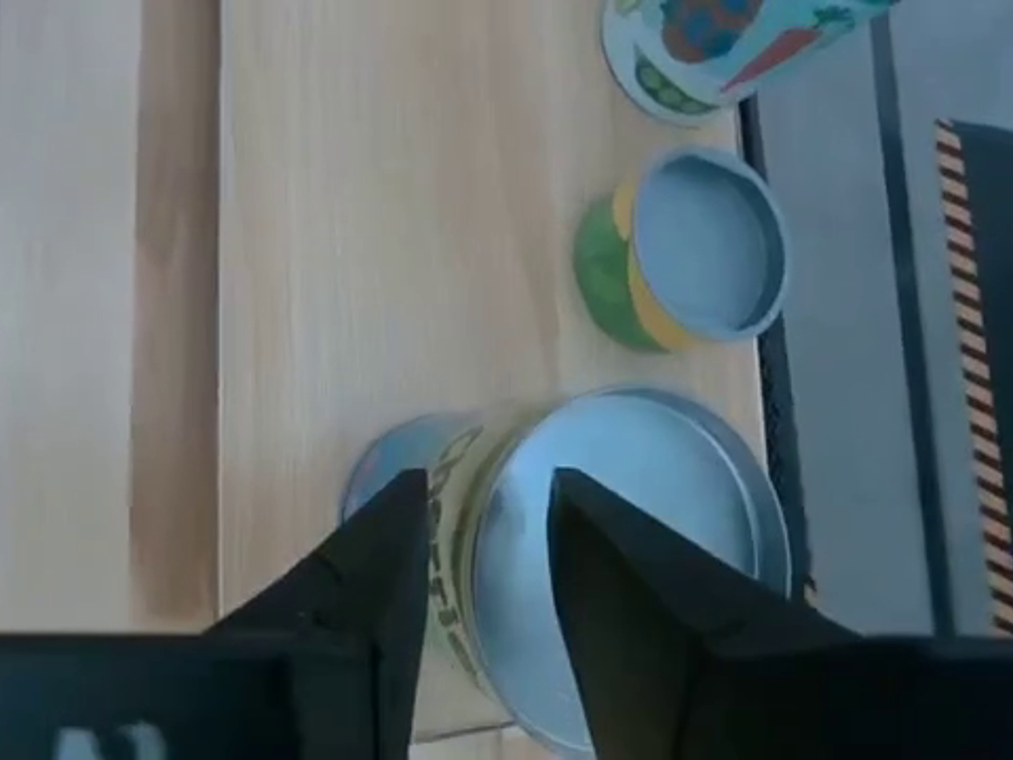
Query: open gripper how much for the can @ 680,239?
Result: about 6.9 centimetres
